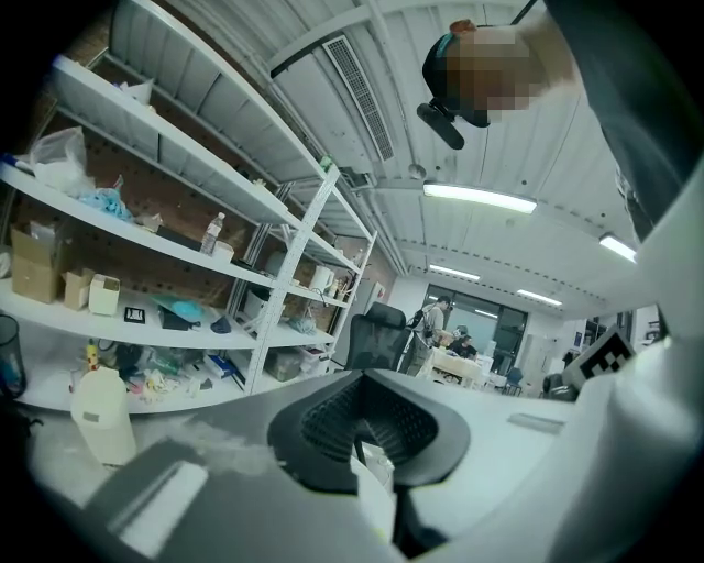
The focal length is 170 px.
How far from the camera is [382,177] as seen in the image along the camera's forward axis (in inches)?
82.74

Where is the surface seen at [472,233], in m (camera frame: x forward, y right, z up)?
(2.412, 1.966, 0.853)

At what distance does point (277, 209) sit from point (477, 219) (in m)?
2.618

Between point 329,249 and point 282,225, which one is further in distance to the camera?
point 329,249

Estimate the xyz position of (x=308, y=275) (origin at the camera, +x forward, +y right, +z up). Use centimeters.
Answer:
(207.5, -60.9, 10.8)

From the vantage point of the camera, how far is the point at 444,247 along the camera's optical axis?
325.0 cm

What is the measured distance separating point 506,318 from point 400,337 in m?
4.818

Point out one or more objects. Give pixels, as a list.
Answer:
- shelves (166, 221)
- white jug (102, 412)

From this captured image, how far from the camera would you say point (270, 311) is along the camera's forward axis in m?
0.978

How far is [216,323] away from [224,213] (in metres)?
0.859

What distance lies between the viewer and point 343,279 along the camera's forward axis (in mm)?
2640

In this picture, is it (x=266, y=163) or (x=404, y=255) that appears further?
(x=404, y=255)

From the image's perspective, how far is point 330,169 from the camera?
3.533 feet

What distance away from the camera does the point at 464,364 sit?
1.975 meters

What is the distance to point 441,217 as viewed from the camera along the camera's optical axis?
2406mm

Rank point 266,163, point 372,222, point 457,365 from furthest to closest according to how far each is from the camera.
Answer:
point 372,222 > point 457,365 > point 266,163

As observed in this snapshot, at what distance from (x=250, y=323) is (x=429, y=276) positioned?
4880 mm

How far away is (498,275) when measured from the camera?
3.203 metres
